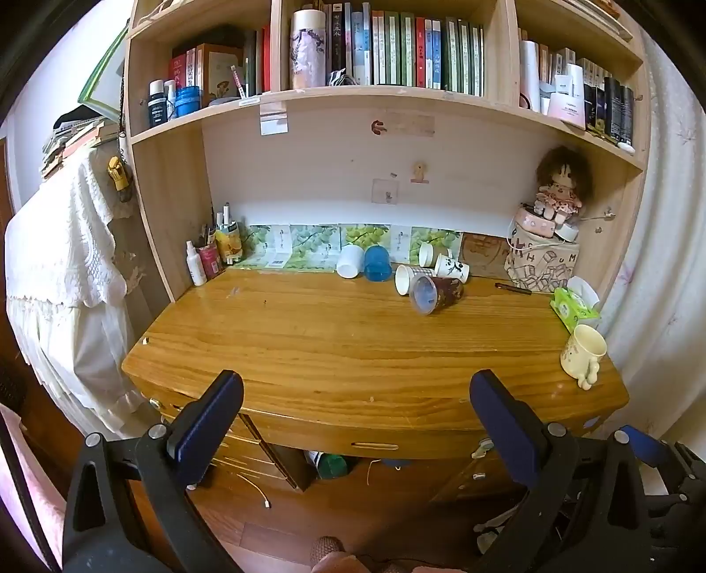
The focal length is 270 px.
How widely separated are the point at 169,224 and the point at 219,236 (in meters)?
0.170

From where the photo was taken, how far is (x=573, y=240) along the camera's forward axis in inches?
23.18

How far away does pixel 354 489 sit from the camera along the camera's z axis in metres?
0.853

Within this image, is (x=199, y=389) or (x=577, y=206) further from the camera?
(x=577, y=206)

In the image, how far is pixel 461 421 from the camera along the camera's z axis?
372 mm

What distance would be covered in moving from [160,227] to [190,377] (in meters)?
0.396

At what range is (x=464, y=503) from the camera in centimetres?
76.5

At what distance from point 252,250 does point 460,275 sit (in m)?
0.650

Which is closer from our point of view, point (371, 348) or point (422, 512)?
point (371, 348)

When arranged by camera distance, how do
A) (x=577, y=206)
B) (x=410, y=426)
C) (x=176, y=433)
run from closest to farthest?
1. (x=176, y=433)
2. (x=410, y=426)
3. (x=577, y=206)

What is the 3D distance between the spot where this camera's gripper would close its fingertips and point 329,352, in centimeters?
38.3

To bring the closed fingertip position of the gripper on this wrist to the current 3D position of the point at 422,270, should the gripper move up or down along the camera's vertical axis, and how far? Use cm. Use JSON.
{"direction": "up", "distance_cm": 9.4}

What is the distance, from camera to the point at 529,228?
59.7 centimetres

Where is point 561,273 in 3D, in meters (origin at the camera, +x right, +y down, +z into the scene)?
(0.590, -0.061, 0.608)

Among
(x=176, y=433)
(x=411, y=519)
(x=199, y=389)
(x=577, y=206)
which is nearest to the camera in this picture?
(x=176, y=433)

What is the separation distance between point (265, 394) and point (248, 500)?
2.565 ft

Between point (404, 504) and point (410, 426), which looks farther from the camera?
point (404, 504)

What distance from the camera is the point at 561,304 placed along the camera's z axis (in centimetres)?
55.0

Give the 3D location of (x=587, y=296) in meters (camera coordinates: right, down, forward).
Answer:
(0.571, 0.004, 0.480)

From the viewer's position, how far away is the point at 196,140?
0.615 meters

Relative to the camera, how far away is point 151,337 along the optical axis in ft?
1.696

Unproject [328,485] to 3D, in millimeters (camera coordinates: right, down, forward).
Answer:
(-101, 744, 867)

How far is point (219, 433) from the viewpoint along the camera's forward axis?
3.22 inches

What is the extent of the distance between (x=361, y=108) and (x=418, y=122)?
0.494ft

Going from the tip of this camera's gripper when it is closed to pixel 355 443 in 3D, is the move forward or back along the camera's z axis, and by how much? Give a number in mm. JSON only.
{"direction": "forward", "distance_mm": 296}

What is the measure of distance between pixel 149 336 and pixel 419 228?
0.784 metres

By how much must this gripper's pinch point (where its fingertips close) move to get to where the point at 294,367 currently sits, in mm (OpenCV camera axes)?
(-108, 97, 341)
